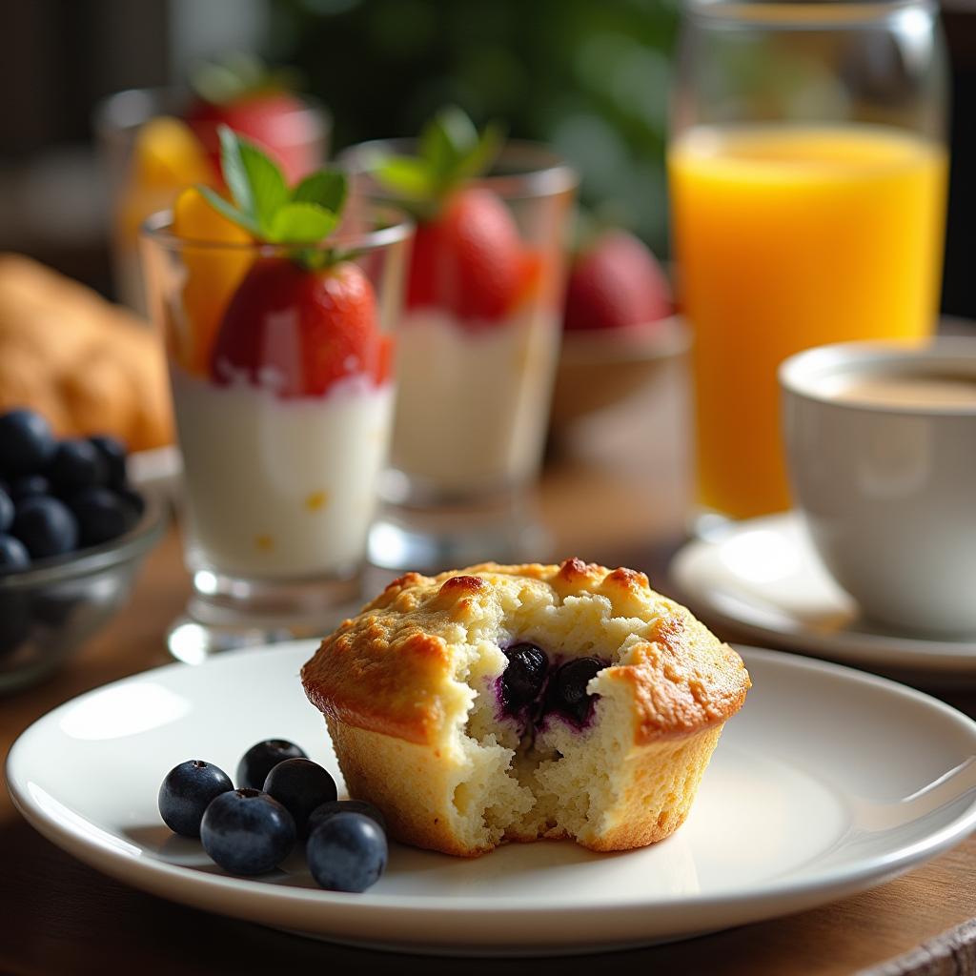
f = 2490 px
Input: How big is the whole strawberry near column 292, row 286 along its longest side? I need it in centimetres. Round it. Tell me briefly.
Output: Roughly 6 centimetres at its longest.
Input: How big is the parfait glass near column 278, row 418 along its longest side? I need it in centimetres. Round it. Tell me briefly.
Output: Roughly 9 centimetres at its longest.
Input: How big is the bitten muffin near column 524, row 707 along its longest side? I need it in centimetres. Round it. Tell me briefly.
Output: Roughly 8 centimetres at its longest.
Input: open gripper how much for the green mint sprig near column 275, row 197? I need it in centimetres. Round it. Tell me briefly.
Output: Around 3 centimetres, I'd say.
